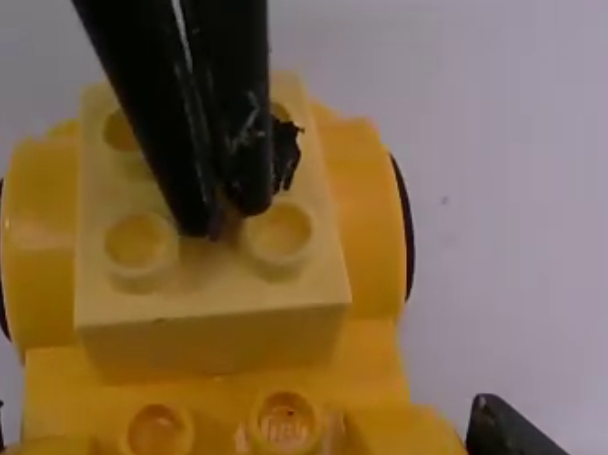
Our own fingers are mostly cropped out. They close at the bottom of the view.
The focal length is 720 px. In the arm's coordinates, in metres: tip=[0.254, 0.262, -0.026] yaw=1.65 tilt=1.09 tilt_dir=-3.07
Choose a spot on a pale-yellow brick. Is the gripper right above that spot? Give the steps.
Pale-yellow brick: pixel (209, 341)
Where the gripper would land: (243, 441)
Error right in the image ≈ -0.004 m
Error up in the image ≈ 0.007 m
Image right, in the arm's axes = (cos(yaw), sin(yaw)) = (cos(1.65), sin(1.65)) = (-0.079, 0.997)
Image up, in the arm's axes = (-sin(yaw), cos(yaw)) = (-0.997, -0.079)
Move = error right × image right + error up × image up = -0.004 × (-0.079, 0.997) + 0.007 × (-0.997, -0.079) = (-0.007, -0.005) m
Target = tip + move = (0.254, 0.262) + (-0.007, -0.005) = (0.247, 0.257) m
Distance to move = √((-0.007)² + (-0.005)²) = 0.009 m
Lined up (within 0.02 m)? 0.009 < 0.02, so yes
